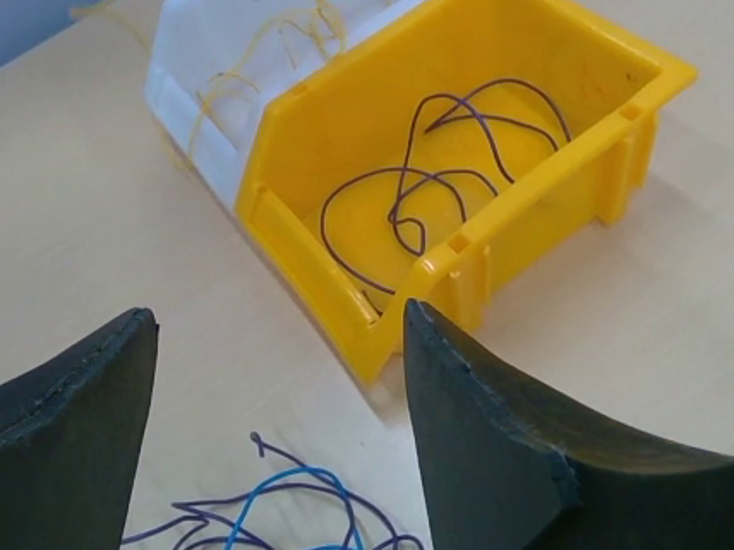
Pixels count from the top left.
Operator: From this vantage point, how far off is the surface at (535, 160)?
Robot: Its depth is about 359 millimeters.
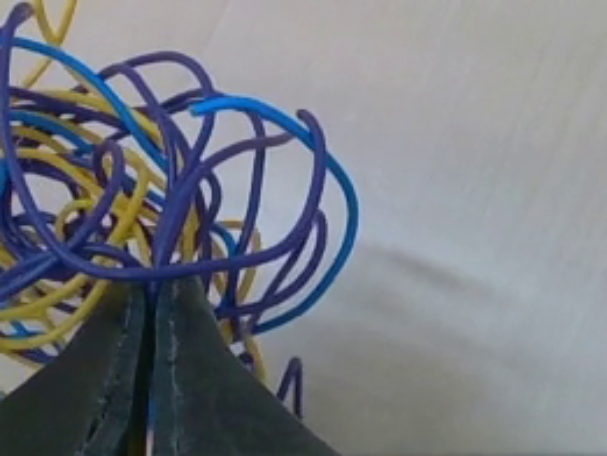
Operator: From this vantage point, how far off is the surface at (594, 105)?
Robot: Its depth is about 248 millimeters.
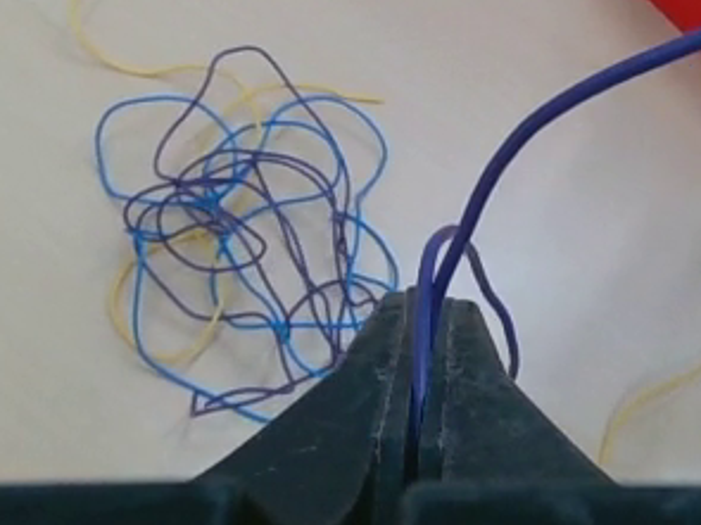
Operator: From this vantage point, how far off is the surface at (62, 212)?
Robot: Its depth is about 427 millimeters.
